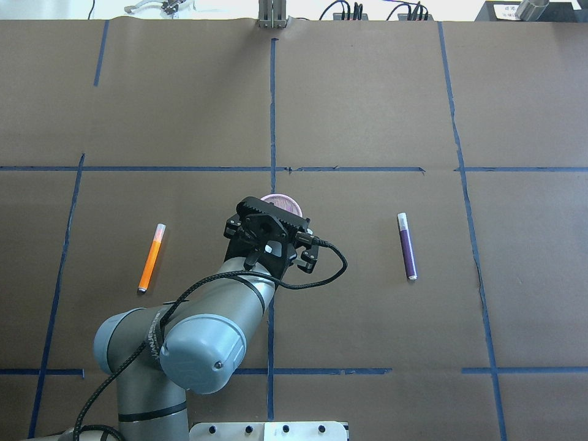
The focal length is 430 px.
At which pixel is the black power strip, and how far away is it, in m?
(345, 14), 1.128 m
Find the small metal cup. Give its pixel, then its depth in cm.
(530, 10), 107.5 cm
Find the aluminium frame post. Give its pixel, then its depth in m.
(272, 13), 0.993 m
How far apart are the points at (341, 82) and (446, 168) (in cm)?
30.4
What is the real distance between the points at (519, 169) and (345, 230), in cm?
39.6
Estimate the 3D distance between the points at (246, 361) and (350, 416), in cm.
20.1
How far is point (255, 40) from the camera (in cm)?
101.8
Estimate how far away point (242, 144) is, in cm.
92.2
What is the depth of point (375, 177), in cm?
89.2
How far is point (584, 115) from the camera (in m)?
0.947
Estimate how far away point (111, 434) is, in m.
0.467
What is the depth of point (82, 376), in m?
0.752
